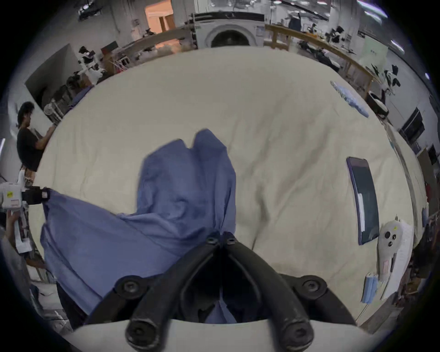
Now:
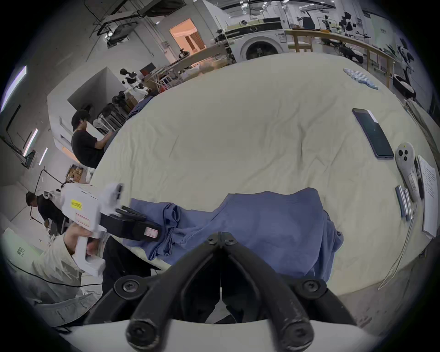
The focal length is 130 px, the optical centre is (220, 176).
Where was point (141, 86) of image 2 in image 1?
[96, 67]
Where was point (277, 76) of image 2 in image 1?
[242, 73]
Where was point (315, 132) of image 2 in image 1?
[289, 207]
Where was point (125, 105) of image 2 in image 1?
[78, 88]
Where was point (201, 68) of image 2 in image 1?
[159, 52]
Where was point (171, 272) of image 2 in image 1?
on the gripper
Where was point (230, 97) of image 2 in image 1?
[160, 103]
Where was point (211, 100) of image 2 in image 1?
[137, 103]
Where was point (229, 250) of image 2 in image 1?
on the gripper
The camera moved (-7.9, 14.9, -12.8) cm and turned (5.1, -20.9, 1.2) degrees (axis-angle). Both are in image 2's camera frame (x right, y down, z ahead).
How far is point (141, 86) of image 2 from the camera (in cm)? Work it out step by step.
In image 1: (96, 67)
Lens distortion: too large to triangulate
Depth ≈ 278.6 cm
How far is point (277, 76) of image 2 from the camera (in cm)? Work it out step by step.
In image 1: (242, 73)
Lens distortion: too large to triangulate
Depth ≈ 40.2 cm
